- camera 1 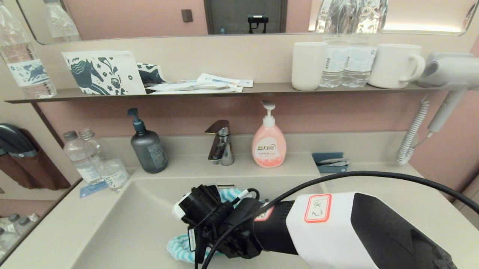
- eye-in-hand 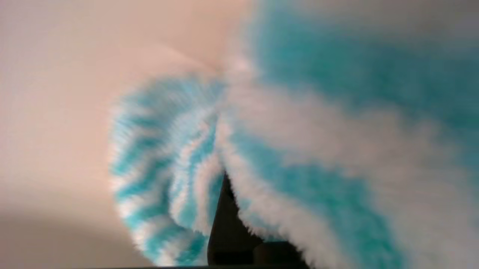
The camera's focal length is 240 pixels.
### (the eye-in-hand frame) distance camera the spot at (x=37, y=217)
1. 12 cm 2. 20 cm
2.

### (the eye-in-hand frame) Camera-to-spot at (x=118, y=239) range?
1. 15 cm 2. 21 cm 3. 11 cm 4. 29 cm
2.

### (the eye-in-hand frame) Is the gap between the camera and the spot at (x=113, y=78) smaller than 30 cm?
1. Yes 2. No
1.

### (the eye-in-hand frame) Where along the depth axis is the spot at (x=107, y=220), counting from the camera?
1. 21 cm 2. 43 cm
1.

